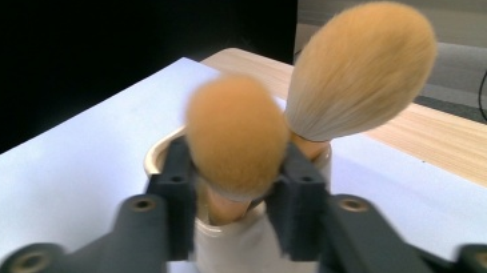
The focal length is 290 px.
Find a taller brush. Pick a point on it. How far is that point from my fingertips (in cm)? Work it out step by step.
Where the fingertips would meet: pixel (226, 157), depth ≈ 11.2 cm
Taller brush: pixel (363, 64), depth ≈ 9.2 cm
Forward = object depth - fingertip depth = 9.2 - 11.2 = -2.0 cm
Right of the fingertips ≈ 4.2 cm
Down from the fingertips ≈ -3.1 cm
Distance = √(forward² + right² + down²) = √((-2.0)² + 4.2² + (-3.1)²) = 5.6 cm
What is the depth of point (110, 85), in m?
0.995
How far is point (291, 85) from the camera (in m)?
0.101
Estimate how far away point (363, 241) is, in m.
0.057
